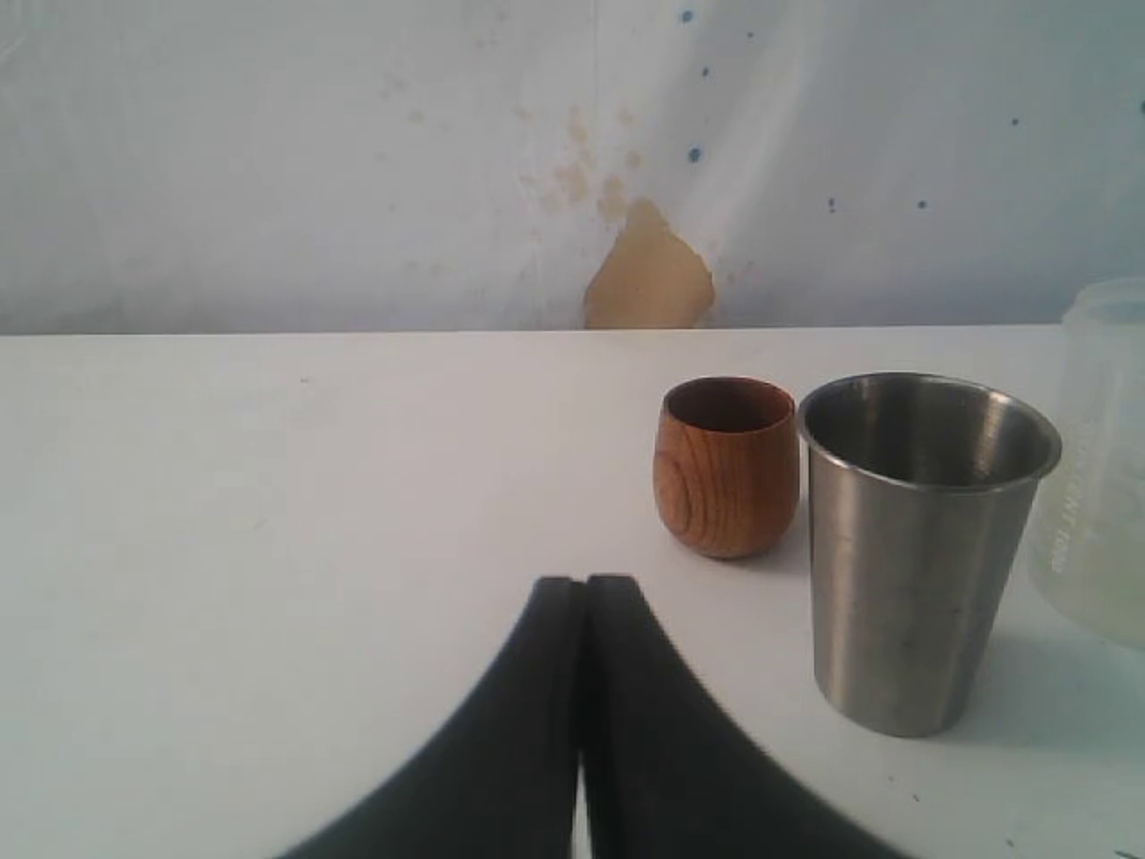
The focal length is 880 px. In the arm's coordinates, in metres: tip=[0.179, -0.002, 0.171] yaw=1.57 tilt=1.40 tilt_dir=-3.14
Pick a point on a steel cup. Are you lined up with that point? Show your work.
Steel cup: pixel (924, 537)
Where the gripper would land if lowered vertically: below the image
Error right in the image ≈ 0.114 m
Error up in the image ≈ 0.142 m
Image right, in the arm's axes = (cos(yaw), sin(yaw)) = (cos(1.57), sin(1.57)) = (0.001, 1.000)
Image up, in the arm's axes = (-sin(yaw), cos(yaw)) = (-1.000, 0.001)
Move = error right · image right + error up · image up = 0.114 · (0.001, 1.000) + 0.142 · (-1.000, 0.001) = (-0.142, 0.114) m
New position = tip + move = (0.179, -0.002) + (-0.142, 0.114) = (0.037, 0.112) m
Length of the move = √((-0.142)² + 0.114²) = 0.182 m
Lined up (within 0.02 m)? 0.182 ≥ 0.02, so no
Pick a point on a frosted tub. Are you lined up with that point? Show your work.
Frosted tub: pixel (1113, 466)
Where the gripper would land if lowered vertically: below the image
Error right in the image ≈ 0.217 m
Error up in the image ≈ 0.211 m
Image right, in the arm's axes = (cos(yaw), sin(yaw)) = (cos(1.57), sin(1.57)) = (0.001, 1.000)
Image up, in the arm's axes = (-sin(yaw), cos(yaw)) = (-1.000, 0.001)
Move = error right · image right + error up · image up = 0.217 · (0.001, 1.000) + 0.211 · (-1.000, 0.001) = (-0.211, 0.217) m
New position = tip + move = (0.179, -0.002) + (-0.211, 0.217) = (-0.032, 0.215) m
Length of the move = √((-0.211)² + 0.217²) = 0.303 m
Lined up (within 0.02 m)? 0.303 ≥ 0.02, so no
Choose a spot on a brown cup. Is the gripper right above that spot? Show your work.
Brown cup: pixel (725, 466)
Where the gripper would land if lowered vertically: below the image
Error right in the image ≈ 0.067 m
Error up in the image ≈ 0.246 m
Image right, in the arm's axes = (cos(yaw), sin(yaw)) = (cos(1.57), sin(1.57)) = (0.001, 1.000)
Image up, in the arm's axes = (-sin(yaw), cos(yaw)) = (-1.000, 0.001)
Move = error right · image right + error up · image up = 0.067 · (0.001, 1.000) + 0.246 · (-1.000, 0.001) = (-0.246, 0.067) m
New position = tip + move = (0.179, -0.002) + (-0.246, 0.067) = (-0.067, 0.065) m
Length of the move = √((-0.246)² + 0.067²) = 0.255 m
Lined up (within 0.02 m)? 0.255 ≥ 0.02, so no
